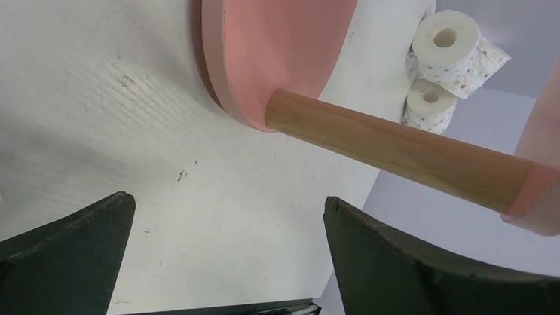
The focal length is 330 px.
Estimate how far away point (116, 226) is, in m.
0.130
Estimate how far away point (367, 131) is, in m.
0.197
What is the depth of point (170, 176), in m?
0.225
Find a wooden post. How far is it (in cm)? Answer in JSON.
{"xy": [460, 169], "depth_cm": 16.9}
